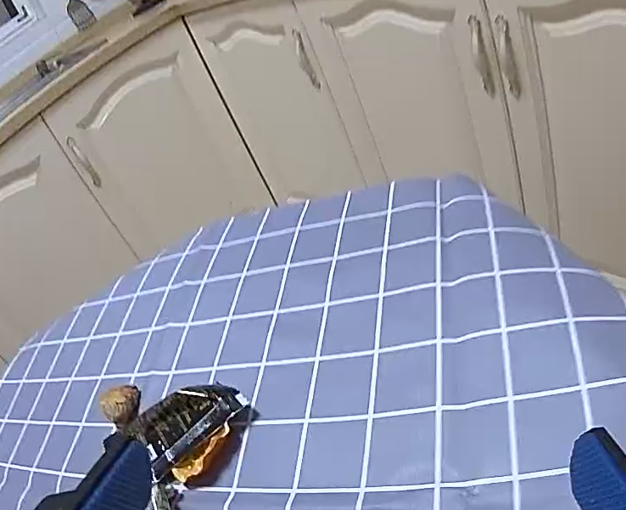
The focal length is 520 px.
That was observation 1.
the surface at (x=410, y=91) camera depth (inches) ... 36.2
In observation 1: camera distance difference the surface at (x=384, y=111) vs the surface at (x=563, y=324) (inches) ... 30.4
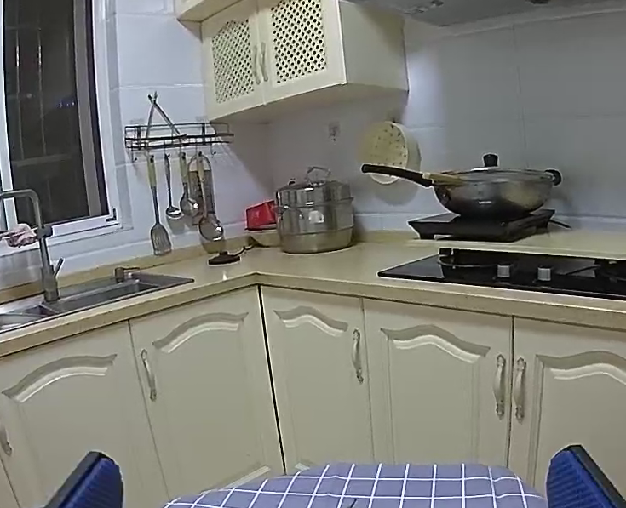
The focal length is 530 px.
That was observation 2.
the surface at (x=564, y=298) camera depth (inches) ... 37.3
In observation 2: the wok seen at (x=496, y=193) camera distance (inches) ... 48.8
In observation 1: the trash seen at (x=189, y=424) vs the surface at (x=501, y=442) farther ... trash seen at (x=189, y=424)
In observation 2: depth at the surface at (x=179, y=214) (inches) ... 79.4
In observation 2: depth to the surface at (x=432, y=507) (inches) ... 19.6
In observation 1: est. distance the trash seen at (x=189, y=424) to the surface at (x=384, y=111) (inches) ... 33.7
